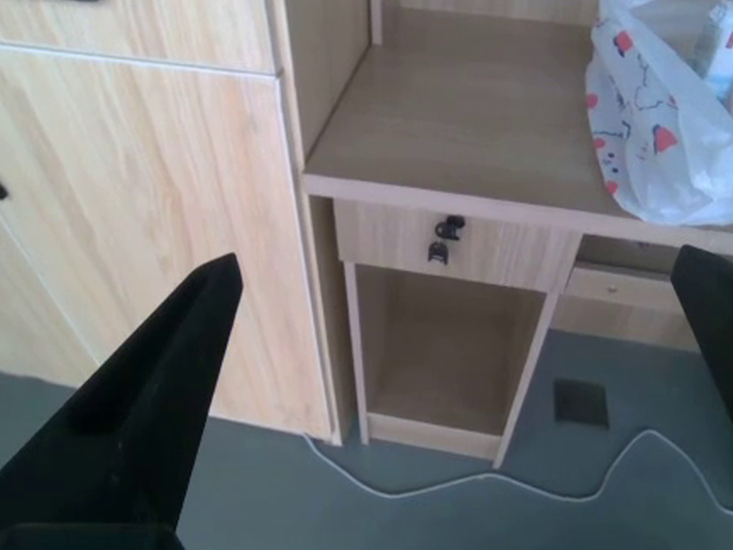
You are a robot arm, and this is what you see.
real distance pixel (x=209, y=63) to pixel (x=236, y=119) - 6 centimeters.
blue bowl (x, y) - No blue bowl visible.
bag pixel - (x=683, y=122)
nearest to cam (pixel (x=498, y=447)|pixel (x=501, y=219)) - Pixel (x=501, y=219).
